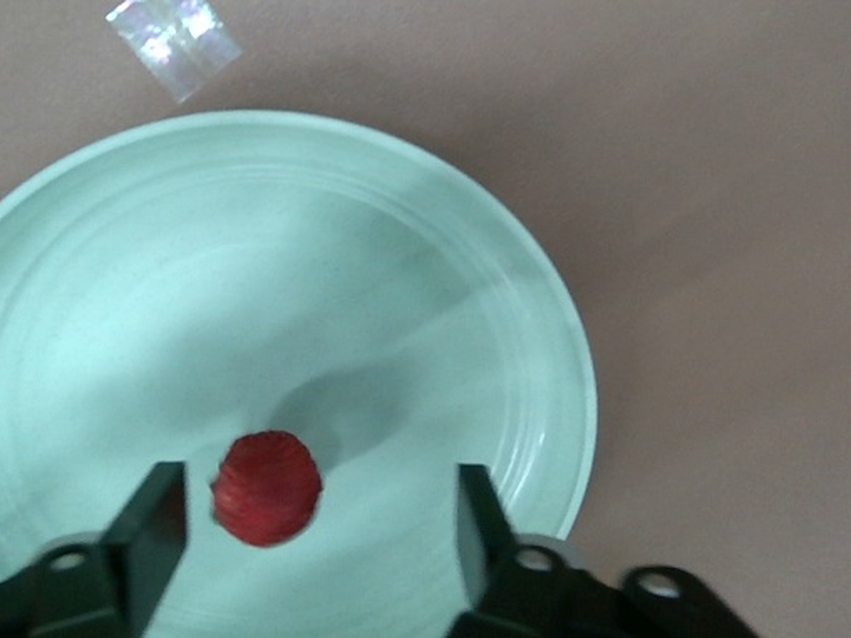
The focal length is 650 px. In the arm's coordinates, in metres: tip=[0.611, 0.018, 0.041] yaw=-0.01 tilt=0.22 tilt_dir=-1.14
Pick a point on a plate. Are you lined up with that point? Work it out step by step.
Plate: at (39, 340)
Where the gripper would land: (316, 402)
Gap right in the picture ≈ -0.080 m
Gap up in the picture ≈ 0.027 m
Picture right, in the arm's axes = (cos(yaw), sin(yaw)) = (cos(-0.01), sin(-0.01)) = (1.000, -0.010)
Picture up, in the arm's axes = (-sin(yaw), cos(yaw)) = (0.010, 1.000)
Move = gap right * picture right + gap up * picture up = -0.080 * (1.000, -0.010) + 0.027 * (0.010, 1.000) = (-0.080, 0.028) m
Target = tip + move = (0.611, 0.018) + (-0.080, 0.028) = (0.531, 0.046) m
Distance to move = sqrt((-0.080)^2 + 0.028^2) = 0.085 m
Lined up (within 0.02 m)? 0.085 >= 0.02, so no
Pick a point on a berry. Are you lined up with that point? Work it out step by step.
Berry: at (267, 486)
Where the gripper would land: (316, 402)
Gap right in the picture ≈ -0.015 m
Gap up in the picture ≈ -0.013 m
Picture right, in the arm's axes = (cos(yaw), sin(yaw)) = (cos(-0.01), sin(-0.01)) = (1.000, -0.010)
Picture up, in the arm's axes = (-sin(yaw), cos(yaw)) = (0.010, 1.000)
Move = gap right * picture right + gap up * picture up = -0.015 * (1.000, -0.010) + (-0.013) * (0.010, 1.000) = (-0.015, -0.013) m
Target = tip + move = (0.611, 0.018) + (-0.015, -0.013) = (0.596, 0.005) m
Distance to move = sqrt((-0.015)^2 + (-0.013)^2) = 0.01985 m
Lined up (within 0.02 m)? 0.01985 < 0.02, so yes
